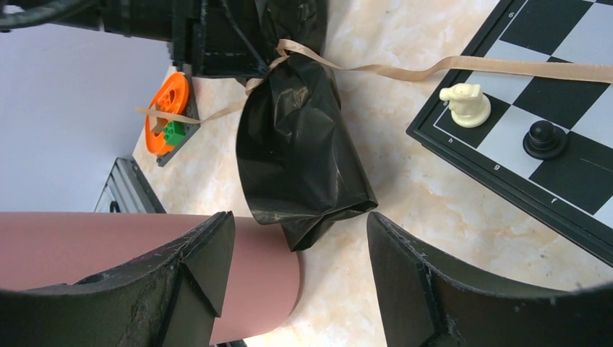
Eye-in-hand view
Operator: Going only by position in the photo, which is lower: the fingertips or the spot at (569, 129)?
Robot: The fingertips.
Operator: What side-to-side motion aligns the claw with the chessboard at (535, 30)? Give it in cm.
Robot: Right 15.3 centimeters.
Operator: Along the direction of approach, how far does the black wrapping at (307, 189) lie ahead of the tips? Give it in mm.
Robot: About 80 millimeters.
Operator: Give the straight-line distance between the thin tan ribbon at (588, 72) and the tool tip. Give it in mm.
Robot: About 188 millimeters.
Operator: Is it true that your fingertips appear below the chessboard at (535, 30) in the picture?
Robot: Yes.
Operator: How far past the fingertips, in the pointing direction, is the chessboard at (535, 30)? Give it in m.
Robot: About 0.121 meters.
